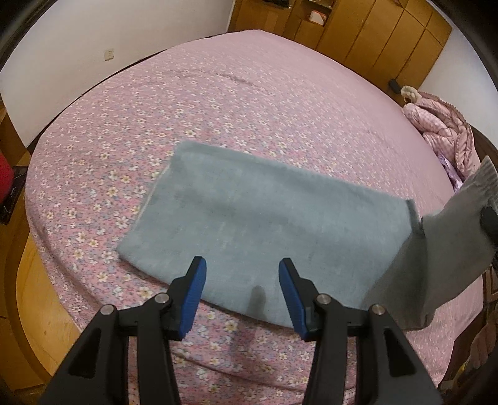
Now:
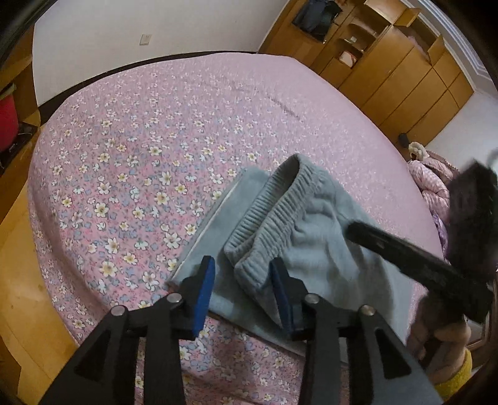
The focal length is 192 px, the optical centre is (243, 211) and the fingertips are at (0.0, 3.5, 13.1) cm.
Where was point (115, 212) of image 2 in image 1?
[81, 212]
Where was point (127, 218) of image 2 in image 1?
[89, 214]
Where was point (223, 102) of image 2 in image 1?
[166, 94]
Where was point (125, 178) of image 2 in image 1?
[85, 184]
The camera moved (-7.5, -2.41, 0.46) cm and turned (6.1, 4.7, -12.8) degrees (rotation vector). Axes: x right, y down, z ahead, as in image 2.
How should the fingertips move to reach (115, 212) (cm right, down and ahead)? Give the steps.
In image 1: (81, 212)
Lens distortion: too large to triangulate
Depth ~ 12.6 cm
Right of the camera ~ -10.1 cm
Down from the camera ~ 0.1 cm
From the fingertips = (right, down, depth) - fingertips = (-10.1, 0.1, 12.6) - (0.0, 3.5, 13.1) = (-10.1, -3.4, -0.5) cm
Between the fingers? no
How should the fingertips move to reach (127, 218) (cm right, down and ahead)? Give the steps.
In image 1: (89, 214)
Lens distortion: too large to triangulate
Depth ~ 12.9 cm
Right of the camera ~ -9.1 cm
Down from the camera ~ 0.5 cm
From the fingertips = (right, down, depth) - fingertips = (-9.1, 0.5, 12.9) - (0.0, 3.5, 13.1) = (-9.1, -3.0, -0.2) cm
Between the fingers? no
